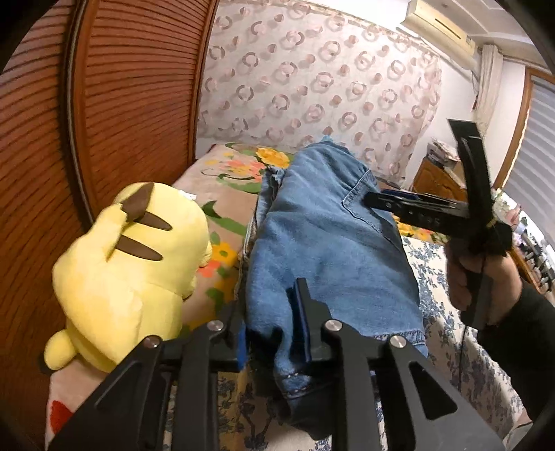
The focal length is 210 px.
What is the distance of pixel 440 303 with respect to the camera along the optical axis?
0.786 ft

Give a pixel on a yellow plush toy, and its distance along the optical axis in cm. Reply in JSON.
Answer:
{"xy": [138, 263], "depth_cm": 28.9}

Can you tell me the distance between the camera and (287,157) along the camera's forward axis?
1.202 meters

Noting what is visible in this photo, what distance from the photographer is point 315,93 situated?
154.0 cm

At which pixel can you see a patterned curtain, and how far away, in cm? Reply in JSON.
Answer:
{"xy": [312, 86], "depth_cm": 149.9}

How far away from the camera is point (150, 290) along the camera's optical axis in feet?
0.925

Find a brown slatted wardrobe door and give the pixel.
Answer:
(104, 121)

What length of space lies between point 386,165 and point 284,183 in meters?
2.071

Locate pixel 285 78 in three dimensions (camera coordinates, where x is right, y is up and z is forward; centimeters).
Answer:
(8.3, 127.6, 146.2)

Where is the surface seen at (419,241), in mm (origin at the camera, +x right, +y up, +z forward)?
(282, -22, 351)

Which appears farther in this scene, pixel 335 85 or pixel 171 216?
pixel 335 85

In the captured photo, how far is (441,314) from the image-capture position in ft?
0.735

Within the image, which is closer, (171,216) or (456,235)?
(456,235)

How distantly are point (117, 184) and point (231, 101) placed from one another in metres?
1.512

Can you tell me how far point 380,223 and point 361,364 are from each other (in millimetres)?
179

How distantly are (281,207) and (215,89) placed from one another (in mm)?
1901

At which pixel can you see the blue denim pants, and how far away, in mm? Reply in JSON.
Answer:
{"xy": [330, 249], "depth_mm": 148}

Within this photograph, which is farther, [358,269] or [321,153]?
[321,153]

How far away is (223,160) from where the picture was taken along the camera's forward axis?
98.2 centimetres

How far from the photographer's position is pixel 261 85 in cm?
151.0

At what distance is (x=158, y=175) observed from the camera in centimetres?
72.4
